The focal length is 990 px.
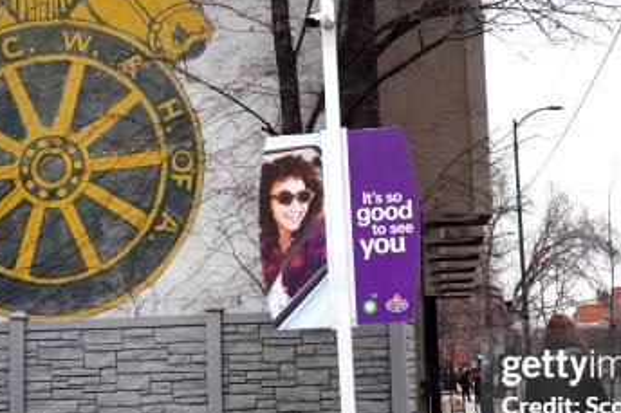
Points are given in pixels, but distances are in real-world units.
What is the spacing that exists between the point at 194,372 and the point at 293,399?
1005mm

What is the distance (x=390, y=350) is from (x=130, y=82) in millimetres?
4120

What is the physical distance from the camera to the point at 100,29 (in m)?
11.0

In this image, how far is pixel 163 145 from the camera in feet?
35.3

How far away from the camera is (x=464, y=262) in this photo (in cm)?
1349

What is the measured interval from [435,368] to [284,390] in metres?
3.17

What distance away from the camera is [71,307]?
34.7ft

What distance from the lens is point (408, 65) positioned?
10963 millimetres

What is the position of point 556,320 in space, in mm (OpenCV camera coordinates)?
(1769, 815, 7003)

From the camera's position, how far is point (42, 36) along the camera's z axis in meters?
11.1

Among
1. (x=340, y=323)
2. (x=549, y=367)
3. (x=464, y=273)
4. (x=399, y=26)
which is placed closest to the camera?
(x=549, y=367)

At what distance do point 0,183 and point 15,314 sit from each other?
5.47ft

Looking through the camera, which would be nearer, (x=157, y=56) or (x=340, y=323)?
(x=340, y=323)

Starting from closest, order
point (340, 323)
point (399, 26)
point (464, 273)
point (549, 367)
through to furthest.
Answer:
point (549, 367) → point (340, 323) → point (399, 26) → point (464, 273)

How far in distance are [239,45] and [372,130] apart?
2.85 metres

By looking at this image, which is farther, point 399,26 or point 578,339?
point 399,26

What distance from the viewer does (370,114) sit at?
10344mm

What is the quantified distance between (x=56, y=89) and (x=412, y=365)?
15.9ft

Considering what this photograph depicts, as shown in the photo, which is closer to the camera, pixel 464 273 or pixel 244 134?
pixel 244 134

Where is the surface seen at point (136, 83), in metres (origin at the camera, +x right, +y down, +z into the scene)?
(-1.86, -1.31, 10.90)

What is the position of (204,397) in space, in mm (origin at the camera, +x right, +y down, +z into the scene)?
(-1017, 1848, 9597)

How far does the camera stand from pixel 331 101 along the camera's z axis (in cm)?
812

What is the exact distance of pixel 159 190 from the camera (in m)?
10.7
